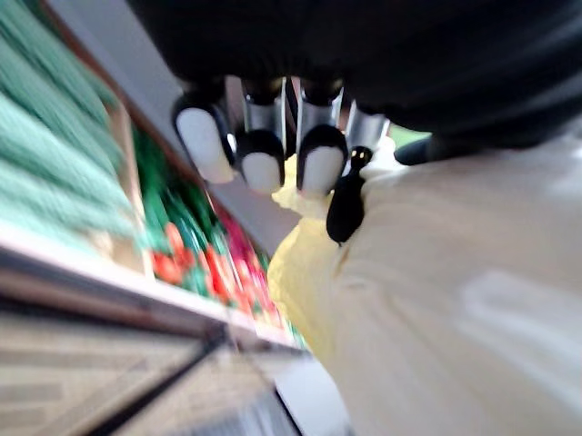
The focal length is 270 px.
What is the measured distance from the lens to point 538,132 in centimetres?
7.5

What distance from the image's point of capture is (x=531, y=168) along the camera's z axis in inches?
3.32

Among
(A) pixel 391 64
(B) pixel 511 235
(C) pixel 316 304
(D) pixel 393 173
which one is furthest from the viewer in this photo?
(C) pixel 316 304

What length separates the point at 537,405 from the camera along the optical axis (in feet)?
0.214

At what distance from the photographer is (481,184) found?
0.296ft

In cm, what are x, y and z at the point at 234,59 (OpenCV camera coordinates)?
(-1.4, -3.7, 6.1)

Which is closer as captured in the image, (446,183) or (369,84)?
(369,84)

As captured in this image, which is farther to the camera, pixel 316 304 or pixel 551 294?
pixel 316 304

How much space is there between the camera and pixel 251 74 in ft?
0.216

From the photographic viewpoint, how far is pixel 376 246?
114 mm

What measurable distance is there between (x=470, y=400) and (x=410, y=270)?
0.040 m

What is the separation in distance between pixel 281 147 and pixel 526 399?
0.098 m

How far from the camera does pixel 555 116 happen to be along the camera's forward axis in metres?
0.070

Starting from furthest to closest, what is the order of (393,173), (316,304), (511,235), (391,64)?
(316,304) → (393,173) → (511,235) → (391,64)

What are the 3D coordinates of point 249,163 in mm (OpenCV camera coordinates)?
(-17, -22, 95)

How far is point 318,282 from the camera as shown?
0.596 feet

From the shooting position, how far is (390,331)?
0.316ft

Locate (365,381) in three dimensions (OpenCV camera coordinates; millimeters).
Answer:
(26, 61, 108)

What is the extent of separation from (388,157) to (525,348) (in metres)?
0.090

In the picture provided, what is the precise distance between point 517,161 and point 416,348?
0.068 metres

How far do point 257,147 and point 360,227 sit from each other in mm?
61

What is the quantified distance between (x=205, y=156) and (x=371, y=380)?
101 millimetres

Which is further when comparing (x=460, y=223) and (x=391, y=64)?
(x=460, y=223)
